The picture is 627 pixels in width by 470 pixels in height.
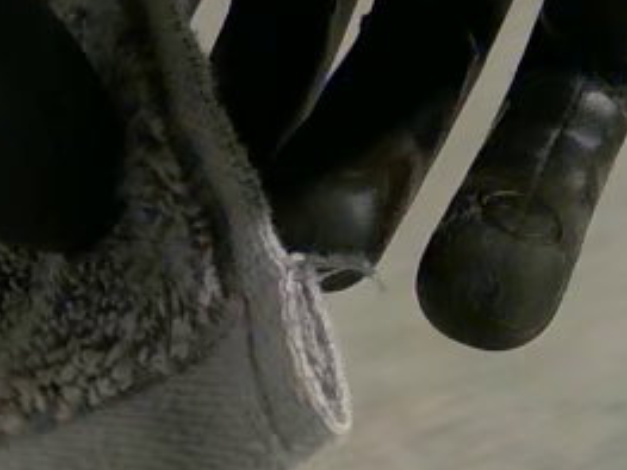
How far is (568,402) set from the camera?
71.5cm

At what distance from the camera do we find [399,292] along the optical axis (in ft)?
2.350

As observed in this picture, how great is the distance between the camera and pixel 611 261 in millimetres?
704

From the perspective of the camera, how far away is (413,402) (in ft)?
2.370

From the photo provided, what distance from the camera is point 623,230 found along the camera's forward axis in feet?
2.304
